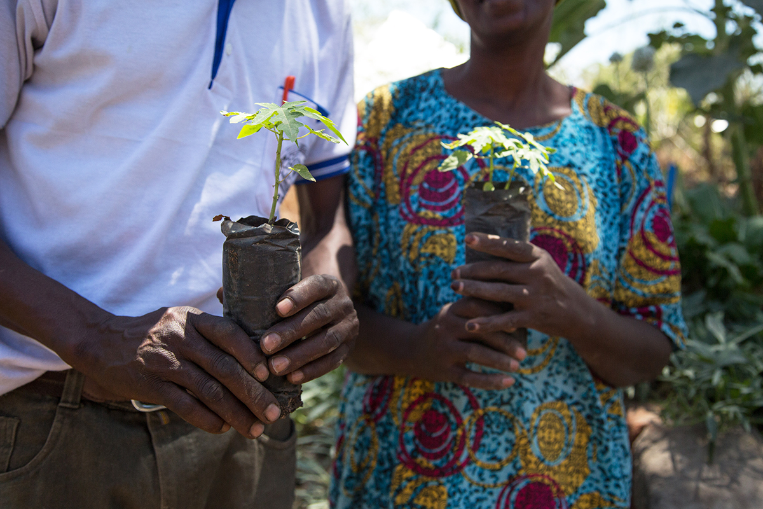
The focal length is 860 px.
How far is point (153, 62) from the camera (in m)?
0.935
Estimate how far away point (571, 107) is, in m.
1.182
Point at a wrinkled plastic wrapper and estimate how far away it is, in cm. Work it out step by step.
Pixel: (262, 283)
Edge pixels: (252, 216), (281, 416)
Span in the image = √((281 − 252)² + (416 − 216)²) = 202 px
Physical span ≈ 20.1 cm
Distance = focal length × physical span / span in the image = 860 × 20.1 / 202 = 85.6 cm
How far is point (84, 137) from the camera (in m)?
0.923
